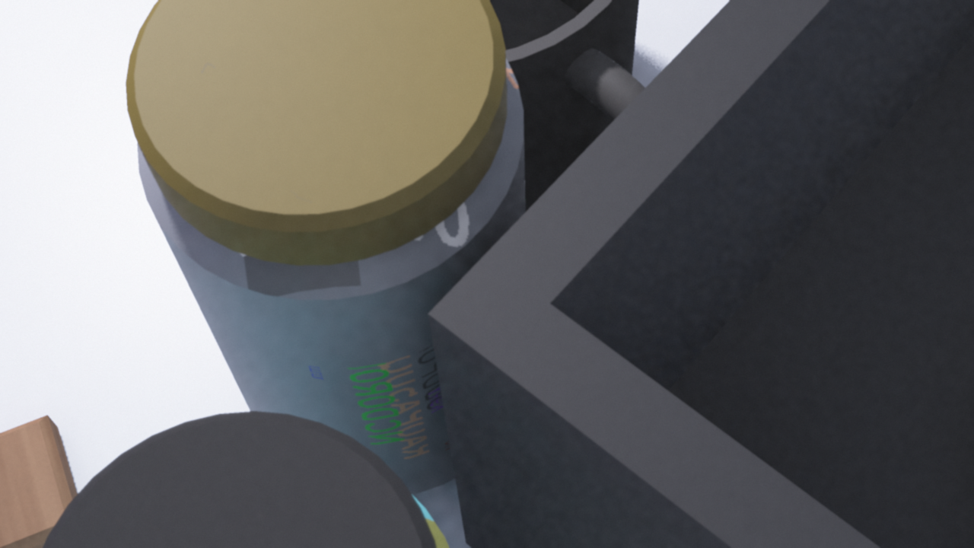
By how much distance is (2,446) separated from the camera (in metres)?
0.322

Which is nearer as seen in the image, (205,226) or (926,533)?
(205,226)

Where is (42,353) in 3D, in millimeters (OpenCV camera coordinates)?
(-111, 20, 346)

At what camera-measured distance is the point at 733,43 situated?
23.5 centimetres

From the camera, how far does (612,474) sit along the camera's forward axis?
0.208m

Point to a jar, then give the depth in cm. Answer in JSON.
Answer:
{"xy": [330, 195], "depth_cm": 21.5}

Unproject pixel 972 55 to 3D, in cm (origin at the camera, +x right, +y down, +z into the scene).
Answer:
(13.1, -5.9, 37.4)

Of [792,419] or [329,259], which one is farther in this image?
[792,419]

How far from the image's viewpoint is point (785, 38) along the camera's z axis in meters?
0.235

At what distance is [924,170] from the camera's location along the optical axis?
35.8cm

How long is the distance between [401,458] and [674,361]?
6.7cm

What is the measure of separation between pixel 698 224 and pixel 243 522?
10.6 cm

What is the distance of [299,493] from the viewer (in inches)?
7.90

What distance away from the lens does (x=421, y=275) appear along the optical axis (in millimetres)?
231

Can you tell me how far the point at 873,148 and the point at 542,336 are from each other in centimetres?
18.0

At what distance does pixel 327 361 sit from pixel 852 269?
0.502 ft

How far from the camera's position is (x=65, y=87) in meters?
0.383
